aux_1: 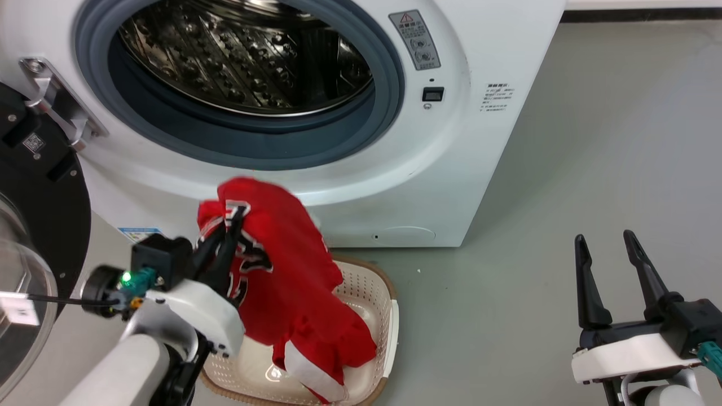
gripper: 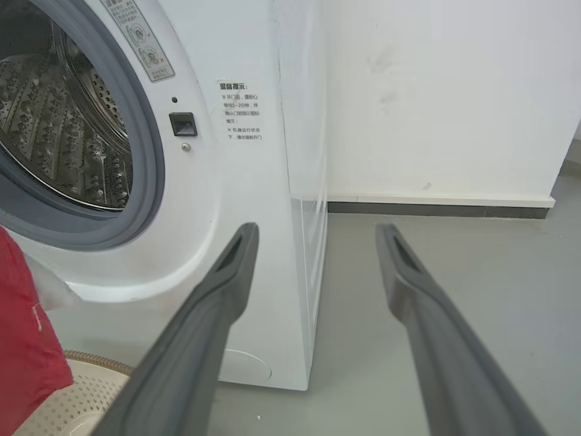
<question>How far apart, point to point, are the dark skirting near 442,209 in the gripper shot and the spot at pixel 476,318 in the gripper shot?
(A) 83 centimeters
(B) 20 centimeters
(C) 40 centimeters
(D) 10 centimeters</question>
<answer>C</answer>
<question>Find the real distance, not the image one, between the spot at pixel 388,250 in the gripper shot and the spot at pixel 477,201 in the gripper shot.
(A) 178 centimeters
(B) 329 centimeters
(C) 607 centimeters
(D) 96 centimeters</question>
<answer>D</answer>
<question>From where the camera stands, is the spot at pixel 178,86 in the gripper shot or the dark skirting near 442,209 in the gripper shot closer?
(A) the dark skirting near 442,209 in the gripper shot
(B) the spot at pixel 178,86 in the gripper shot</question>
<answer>B</answer>
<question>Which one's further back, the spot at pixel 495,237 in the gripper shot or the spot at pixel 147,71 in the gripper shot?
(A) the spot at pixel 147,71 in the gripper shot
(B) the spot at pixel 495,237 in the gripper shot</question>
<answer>B</answer>
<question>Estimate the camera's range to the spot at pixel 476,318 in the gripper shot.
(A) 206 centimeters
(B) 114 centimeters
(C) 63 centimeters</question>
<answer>C</answer>
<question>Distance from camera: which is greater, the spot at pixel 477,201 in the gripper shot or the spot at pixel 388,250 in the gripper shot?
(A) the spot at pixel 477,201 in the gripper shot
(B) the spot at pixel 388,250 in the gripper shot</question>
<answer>A</answer>
